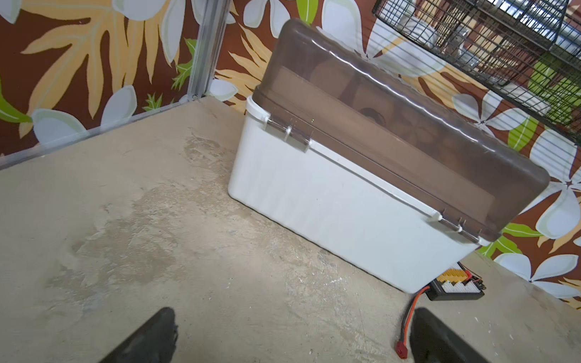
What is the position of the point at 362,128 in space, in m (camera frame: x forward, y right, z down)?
(0.253, 0.077, -0.052)

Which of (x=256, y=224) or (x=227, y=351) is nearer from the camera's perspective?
(x=227, y=351)

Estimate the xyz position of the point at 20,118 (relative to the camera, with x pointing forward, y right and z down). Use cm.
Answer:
(28.6, -31.7, -6.9)

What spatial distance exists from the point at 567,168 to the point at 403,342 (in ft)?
1.78

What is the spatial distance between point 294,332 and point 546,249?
0.72 m

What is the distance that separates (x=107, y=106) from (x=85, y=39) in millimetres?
105

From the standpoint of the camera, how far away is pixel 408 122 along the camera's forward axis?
242 millimetres

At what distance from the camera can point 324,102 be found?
25.1 centimetres

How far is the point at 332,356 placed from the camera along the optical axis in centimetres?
23.7

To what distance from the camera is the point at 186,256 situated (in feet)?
0.82

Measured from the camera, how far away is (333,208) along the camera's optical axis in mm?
299

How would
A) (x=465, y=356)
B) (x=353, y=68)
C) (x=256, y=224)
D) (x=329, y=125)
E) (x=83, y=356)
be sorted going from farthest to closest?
(x=256, y=224) > (x=329, y=125) > (x=353, y=68) > (x=83, y=356) > (x=465, y=356)

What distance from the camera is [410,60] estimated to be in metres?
0.48

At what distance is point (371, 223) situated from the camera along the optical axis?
0.973ft

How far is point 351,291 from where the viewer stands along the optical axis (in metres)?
0.31

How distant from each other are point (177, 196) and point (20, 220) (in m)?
0.13

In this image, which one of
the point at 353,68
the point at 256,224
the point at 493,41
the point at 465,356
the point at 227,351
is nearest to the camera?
the point at 465,356

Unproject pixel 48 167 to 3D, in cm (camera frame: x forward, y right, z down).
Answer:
(25.8, -25.8, -1.4)

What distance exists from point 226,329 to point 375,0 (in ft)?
1.81

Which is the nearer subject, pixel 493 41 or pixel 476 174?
pixel 476 174

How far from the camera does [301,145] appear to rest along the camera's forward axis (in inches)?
10.53

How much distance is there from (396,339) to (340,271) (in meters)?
0.10

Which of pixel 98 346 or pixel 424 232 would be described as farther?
pixel 424 232
